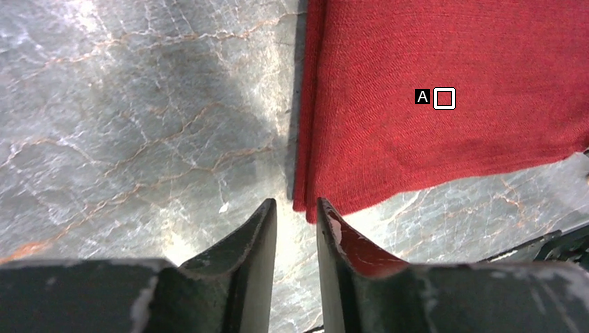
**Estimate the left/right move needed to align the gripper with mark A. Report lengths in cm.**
8.6 cm right

